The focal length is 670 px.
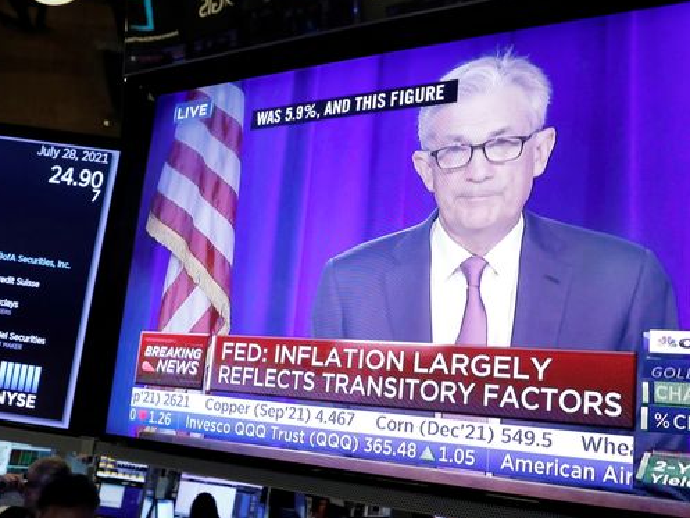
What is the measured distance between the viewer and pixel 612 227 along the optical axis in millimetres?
1372

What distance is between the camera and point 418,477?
1387 mm

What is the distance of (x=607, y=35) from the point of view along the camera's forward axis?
1.51 m

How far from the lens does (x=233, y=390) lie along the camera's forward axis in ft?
5.33

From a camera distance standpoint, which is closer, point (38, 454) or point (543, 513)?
point (543, 513)

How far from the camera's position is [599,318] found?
134 centimetres

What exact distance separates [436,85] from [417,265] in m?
0.45

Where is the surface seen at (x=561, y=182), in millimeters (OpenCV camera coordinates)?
(452, -159, 1447)

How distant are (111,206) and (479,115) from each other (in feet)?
3.59

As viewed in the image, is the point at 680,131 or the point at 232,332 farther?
the point at 232,332

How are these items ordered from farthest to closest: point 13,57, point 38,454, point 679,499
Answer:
point 38,454
point 13,57
point 679,499

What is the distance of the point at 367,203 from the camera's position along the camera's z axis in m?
1.64

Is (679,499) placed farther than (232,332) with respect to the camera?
No

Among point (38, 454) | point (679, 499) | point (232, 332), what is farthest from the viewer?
point (38, 454)

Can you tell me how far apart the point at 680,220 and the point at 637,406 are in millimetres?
360

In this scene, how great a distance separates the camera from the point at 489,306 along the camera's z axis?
145 centimetres

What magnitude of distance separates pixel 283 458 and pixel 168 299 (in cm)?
57

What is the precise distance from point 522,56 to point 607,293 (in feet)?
1.93

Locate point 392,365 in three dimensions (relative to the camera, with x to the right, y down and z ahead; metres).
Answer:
(0.10, 0.24, 1.48)

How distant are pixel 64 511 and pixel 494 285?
163cm

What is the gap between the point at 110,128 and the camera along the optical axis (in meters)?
3.57

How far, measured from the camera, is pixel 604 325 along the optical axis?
4.35 feet

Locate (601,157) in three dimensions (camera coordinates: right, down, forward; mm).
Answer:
(523, -206, 1418)
